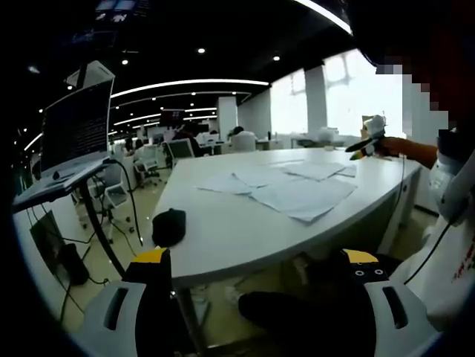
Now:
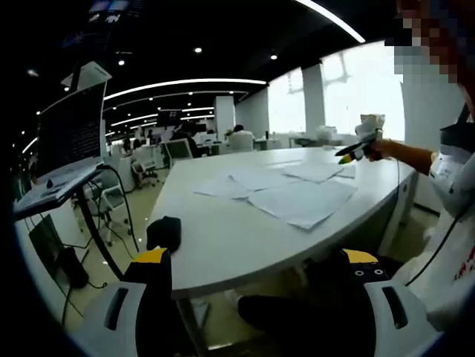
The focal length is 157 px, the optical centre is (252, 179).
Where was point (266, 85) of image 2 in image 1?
[268, 86]
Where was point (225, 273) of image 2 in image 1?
[228, 261]
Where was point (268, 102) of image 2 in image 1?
[270, 103]
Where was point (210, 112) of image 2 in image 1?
[212, 113]
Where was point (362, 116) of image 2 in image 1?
[364, 117]
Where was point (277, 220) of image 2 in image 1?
[279, 214]
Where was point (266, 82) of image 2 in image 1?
[269, 84]
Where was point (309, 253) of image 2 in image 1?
[309, 244]
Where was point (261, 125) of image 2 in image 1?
[264, 126]
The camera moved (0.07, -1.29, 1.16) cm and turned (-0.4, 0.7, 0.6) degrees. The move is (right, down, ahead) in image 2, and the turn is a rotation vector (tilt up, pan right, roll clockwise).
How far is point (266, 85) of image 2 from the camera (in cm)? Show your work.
In image 1: (268, 86)
Lens distortion: too large to triangulate
Depth ≈ 472.1 cm
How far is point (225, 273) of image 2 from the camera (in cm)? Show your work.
In image 1: (228, 261)
Lens distortion: too large to triangulate
Depth ≈ 17.1 cm
